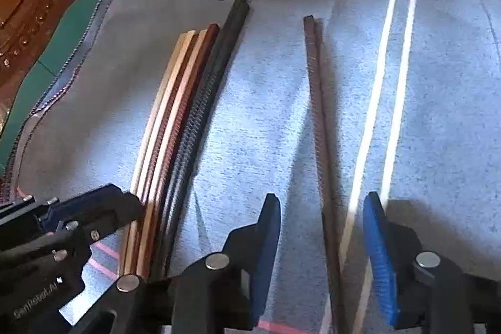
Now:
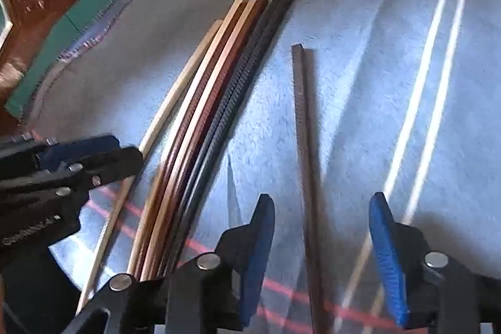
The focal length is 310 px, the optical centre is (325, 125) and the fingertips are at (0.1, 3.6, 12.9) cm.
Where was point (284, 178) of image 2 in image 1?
[248, 210]
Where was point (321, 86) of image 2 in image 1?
[276, 110]
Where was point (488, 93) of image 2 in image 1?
[451, 91]
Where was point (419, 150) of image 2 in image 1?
[381, 164]
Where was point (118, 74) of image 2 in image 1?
[87, 123]
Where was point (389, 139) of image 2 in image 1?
[348, 157]
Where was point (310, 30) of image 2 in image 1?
[263, 52]
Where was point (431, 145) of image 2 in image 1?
[393, 157]
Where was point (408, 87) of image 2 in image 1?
[365, 98]
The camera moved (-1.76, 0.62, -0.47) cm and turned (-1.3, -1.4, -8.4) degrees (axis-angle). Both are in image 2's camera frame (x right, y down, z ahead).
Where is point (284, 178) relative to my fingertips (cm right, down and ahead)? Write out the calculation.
Match in image 1: (248, 210)
Lens distortion: too large to triangulate
Depth by eye ≈ 14.0 cm
Right of the camera = (x - centre x) · depth / focal length = (284 - 325) · 14.0 / 310 = -1.9 cm
Down from the camera = (y - centre y) · depth / focal length = (178 - 125) · 14.0 / 310 = 2.4 cm
From the fingertips = (right, down, depth) - fingertips = (-1.9, 2.4, 14.0) - (0.1, 3.6, 12.9) = (-2.0, -1.2, 1.1) cm
Between the fingers? maybe
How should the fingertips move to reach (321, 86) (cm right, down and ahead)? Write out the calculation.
Match in image 1: (276, 110)
Lens distortion: small
Corrected for the turn = (276, 110) rotated by (1.3, 1.4, 8.4) degrees = (287, 97)
Disparity in x = 287 - 321 = -34 px
Pixels from centre = 287 - 325 = -38 px
Depth = (focal length · move right - pixels from centre · move ahead) / disparity = (310 · (-1.76) - (-38) · (-0.47)) / (-34) = (-545.6 - 17.86) / (-34) = -563.46 / (-34) = 16.6 cm
Right of the camera = (x - centre x) · depth / focal length = (321 - 325) · 16.6 / 310 = -0.2 cm
Down from the camera = (y - centre y) · depth / focal length = (86 - 125) · 16.6 / 310 = -2.1 cm
From the fingertips = (right, down, depth) - fingertips = (-0.2, -2.1, 16.6) - (0.1, 3.6, 12.9) = (-0.3, -5.7, 3.7) cm
Between the fingers? no
